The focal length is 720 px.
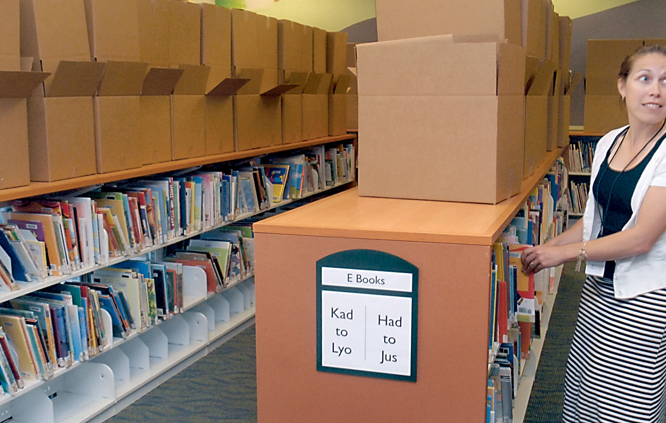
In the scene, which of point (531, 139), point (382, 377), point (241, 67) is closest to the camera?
point (382, 377)

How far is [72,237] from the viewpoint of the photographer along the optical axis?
288cm

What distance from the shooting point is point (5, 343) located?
2607 mm

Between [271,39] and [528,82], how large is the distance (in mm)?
2133

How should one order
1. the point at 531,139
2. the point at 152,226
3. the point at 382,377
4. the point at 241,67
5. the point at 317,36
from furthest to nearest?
the point at 317,36 > the point at 241,67 > the point at 152,226 > the point at 531,139 > the point at 382,377

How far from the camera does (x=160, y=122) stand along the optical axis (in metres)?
3.41

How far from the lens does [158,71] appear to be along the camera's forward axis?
3257mm

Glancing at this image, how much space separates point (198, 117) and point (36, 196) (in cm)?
102

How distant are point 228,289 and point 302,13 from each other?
17.0 ft

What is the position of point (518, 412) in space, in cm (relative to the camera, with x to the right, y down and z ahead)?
(72, 79, 279)

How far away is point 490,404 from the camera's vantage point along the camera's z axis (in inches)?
77.6

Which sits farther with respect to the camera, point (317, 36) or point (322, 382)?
point (317, 36)

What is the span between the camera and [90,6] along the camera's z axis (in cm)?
291

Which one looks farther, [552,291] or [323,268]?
[552,291]

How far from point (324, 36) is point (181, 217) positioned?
213 centimetres

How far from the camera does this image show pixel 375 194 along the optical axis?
234 centimetres

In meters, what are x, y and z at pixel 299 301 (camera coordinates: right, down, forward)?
(-0.09, 0.24, 1.95)

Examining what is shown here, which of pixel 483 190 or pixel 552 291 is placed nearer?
pixel 483 190

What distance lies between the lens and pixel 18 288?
2653 mm

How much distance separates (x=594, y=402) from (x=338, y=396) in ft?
2.41

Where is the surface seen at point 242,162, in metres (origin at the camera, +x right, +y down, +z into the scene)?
(-0.57, -0.31, 4.54)

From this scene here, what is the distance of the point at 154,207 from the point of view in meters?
3.39

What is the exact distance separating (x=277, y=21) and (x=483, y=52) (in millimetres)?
2581
